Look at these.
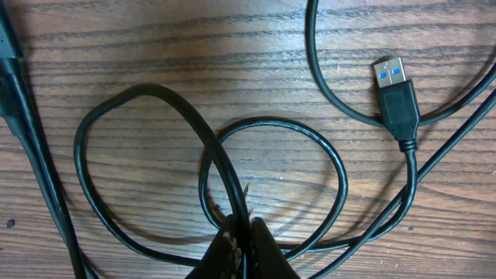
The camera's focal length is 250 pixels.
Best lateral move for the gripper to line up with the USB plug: right.
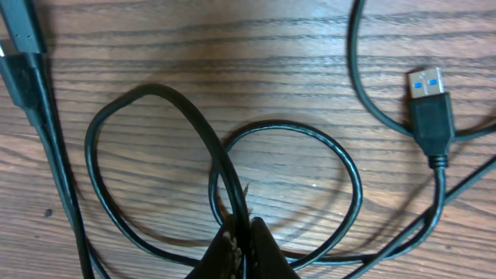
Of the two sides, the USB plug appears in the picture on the right.
